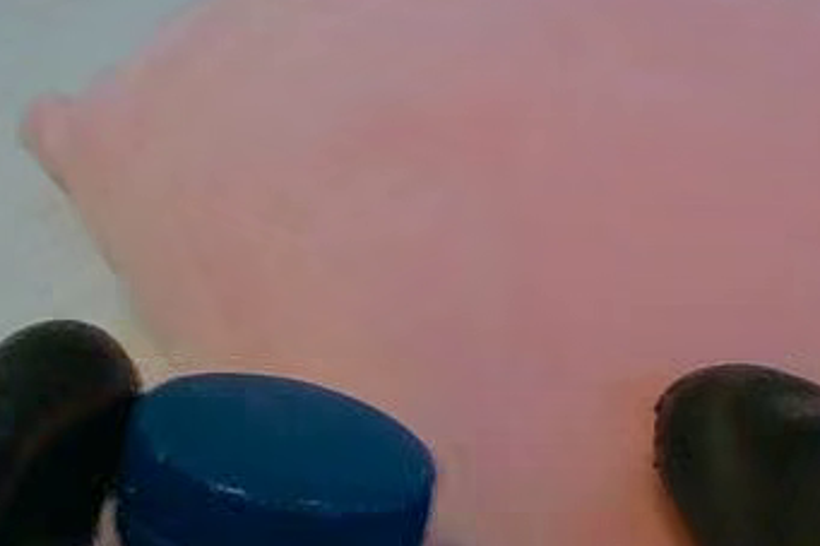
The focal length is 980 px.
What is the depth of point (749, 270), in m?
0.12
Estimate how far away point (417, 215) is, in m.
0.16
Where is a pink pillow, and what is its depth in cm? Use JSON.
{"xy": [655, 102], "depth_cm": 14.3}
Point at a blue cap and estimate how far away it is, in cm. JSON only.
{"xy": [277, 499], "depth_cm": 8.4}
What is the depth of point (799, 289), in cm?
12.2
